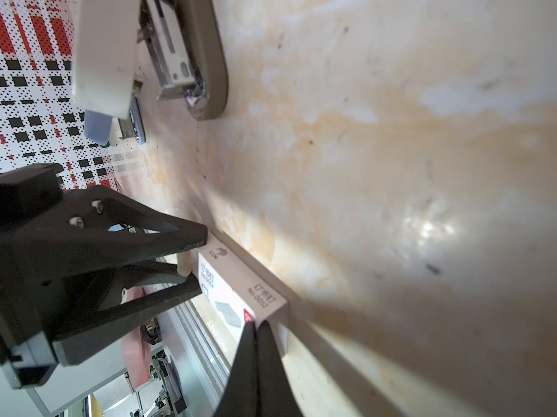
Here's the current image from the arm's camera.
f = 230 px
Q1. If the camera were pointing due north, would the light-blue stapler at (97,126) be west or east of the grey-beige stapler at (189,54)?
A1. west

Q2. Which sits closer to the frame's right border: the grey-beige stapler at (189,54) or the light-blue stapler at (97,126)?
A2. the grey-beige stapler

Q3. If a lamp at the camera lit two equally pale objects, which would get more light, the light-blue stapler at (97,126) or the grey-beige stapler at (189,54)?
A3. the grey-beige stapler

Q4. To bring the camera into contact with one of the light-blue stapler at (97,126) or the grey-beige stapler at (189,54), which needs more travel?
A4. the light-blue stapler

